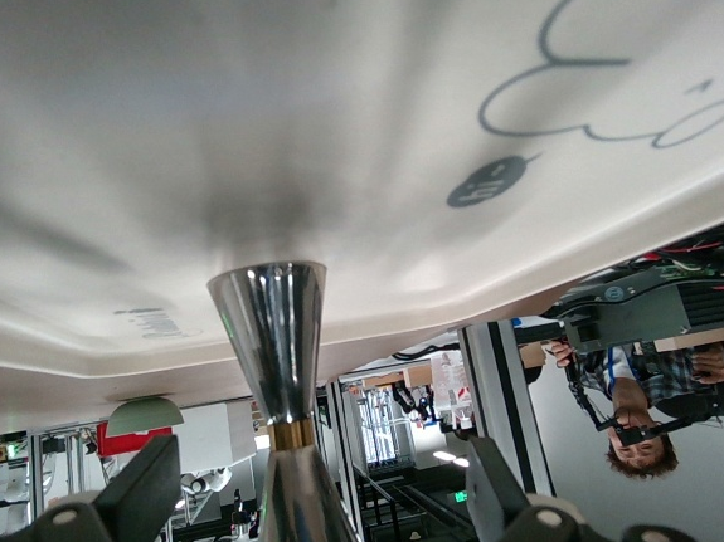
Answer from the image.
Operator: Which is the far one, the point at column 48, row 340 or the point at column 291, row 149? Tell me briefly.
Robot: Looks like the point at column 48, row 340.
Operator: Which one is deeper in the image, the point at column 278, row 381 or the point at column 654, row 143? Tell me briefly.
Robot: The point at column 278, row 381.
Operator: Depth to the point at column 720, row 25, please. Tell me briefly.
Robot: Roughly 7.2 centimetres.
Operator: Give me the depth of the point at column 129, row 258. Answer in a sentence.
Robot: I'd say 12.1 centimetres.
Operator: If I'm looking through this camera, how far away is the point at column 79, row 284? Tell me briefly.
Robot: 13.4 centimetres.
Operator: The point at column 129, row 258 to the point at column 278, row 381, how far? Tell me briefly.
Robot: About 6.0 centimetres apart.
Operator: How much is the distance from the point at column 79, row 284 to the point at column 720, row 25? Answer in a sentence.
Robot: It's about 15.0 centimetres.
